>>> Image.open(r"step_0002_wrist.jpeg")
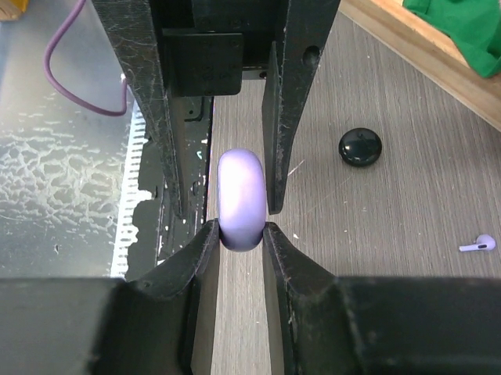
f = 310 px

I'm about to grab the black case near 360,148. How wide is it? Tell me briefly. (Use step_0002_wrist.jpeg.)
4.7 cm

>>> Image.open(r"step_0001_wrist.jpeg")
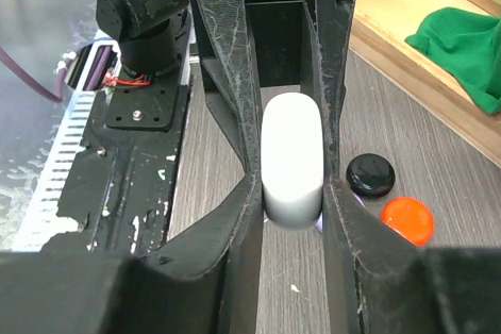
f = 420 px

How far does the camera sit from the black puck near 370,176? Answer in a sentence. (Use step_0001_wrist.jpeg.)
It's about 40.9 cm away.

